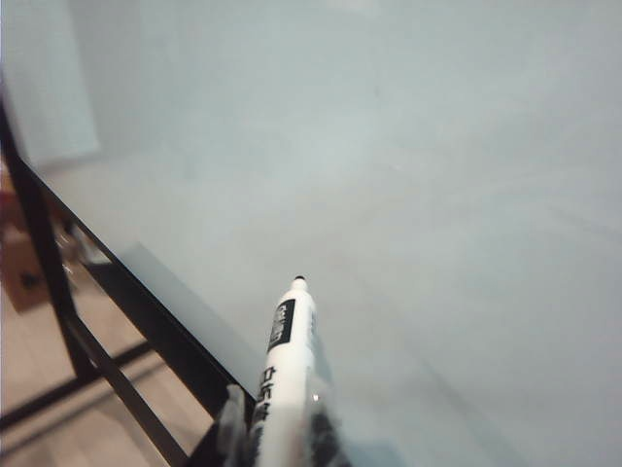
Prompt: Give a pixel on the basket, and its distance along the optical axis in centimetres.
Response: This photo doesn't show any basket.

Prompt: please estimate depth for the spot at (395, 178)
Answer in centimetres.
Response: About 21.1 cm from the camera.

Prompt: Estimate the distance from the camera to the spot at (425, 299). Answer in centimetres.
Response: Roughly 21.6 cm from the viewpoint.

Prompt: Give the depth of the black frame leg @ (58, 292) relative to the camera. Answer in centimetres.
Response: That's 77.3 cm.

